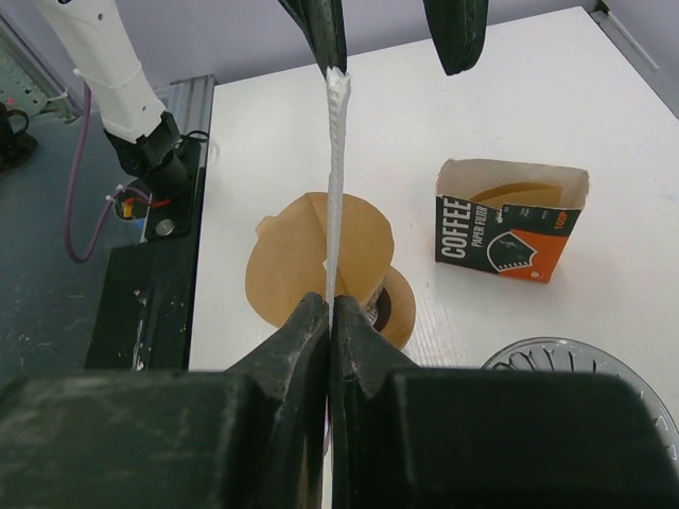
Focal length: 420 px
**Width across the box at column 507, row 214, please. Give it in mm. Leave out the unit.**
130

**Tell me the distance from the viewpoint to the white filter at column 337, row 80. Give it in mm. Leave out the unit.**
117

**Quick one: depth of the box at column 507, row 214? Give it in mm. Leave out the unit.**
405

